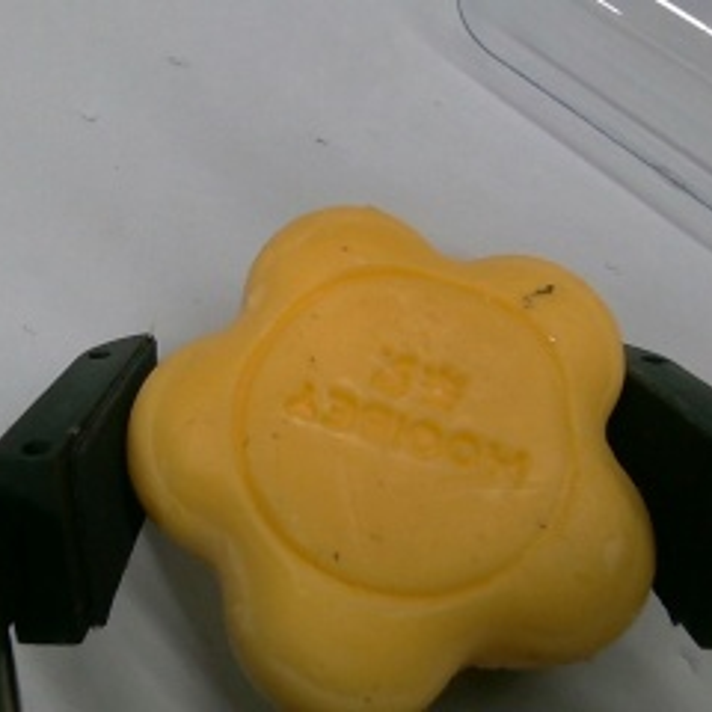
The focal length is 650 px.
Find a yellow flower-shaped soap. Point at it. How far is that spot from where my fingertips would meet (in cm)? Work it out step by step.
Where the fingertips would meet: pixel (361, 393), depth ≈ 11.2 cm
Yellow flower-shaped soap: pixel (396, 476), depth ≈ 6.0 cm
Forward = object depth − fingertip depth = 6.0 − 11.2 = -5.2 cm
Right of the fingertips ≈ -0.1 cm
Down from the fingertips ≈ 0.5 cm
Total distance = √(forward² + right² + down²) = √((-5.2)² + (-0.1)² + 0.5²) = 5.2 cm
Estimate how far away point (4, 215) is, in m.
0.122
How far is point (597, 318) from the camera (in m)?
0.068
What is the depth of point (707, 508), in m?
0.068
